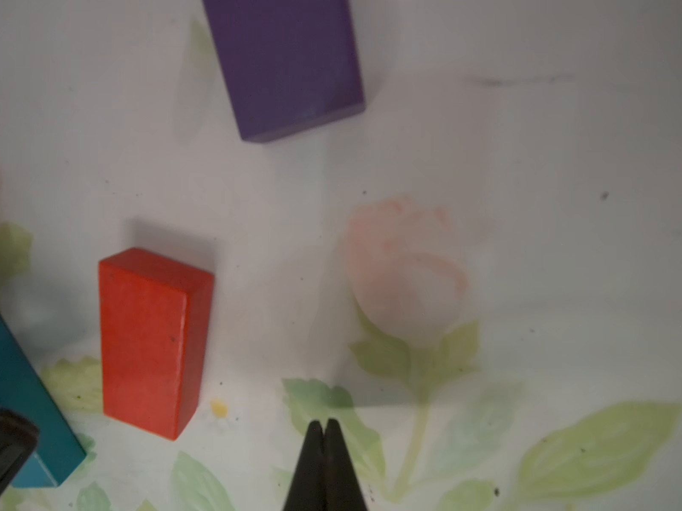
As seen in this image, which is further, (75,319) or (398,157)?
(75,319)

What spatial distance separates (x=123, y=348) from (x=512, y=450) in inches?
5.21

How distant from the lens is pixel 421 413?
99 mm

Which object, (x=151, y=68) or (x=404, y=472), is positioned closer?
(x=151, y=68)

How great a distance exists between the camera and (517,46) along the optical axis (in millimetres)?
66

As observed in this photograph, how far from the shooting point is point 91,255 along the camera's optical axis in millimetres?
93

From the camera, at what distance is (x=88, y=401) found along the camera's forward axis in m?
0.116

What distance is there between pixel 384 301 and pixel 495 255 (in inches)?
1.26

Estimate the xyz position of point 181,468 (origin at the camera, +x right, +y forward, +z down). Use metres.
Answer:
(-0.072, 0.123, 0.090)

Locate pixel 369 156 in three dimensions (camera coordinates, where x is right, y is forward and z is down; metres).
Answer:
(0.007, 0.076, -0.024)

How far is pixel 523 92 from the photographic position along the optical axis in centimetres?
6.9

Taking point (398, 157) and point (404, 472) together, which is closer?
point (398, 157)

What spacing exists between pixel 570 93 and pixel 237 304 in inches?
4.01

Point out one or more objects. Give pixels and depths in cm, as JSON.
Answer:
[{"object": "red block", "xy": [151, 340], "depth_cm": 8.5}, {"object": "purple block", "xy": [288, 65], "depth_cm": 5.9}]

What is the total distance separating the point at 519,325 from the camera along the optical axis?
0.085m

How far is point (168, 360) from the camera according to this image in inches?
3.39

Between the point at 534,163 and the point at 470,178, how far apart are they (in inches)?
0.56

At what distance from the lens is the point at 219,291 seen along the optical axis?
92 mm
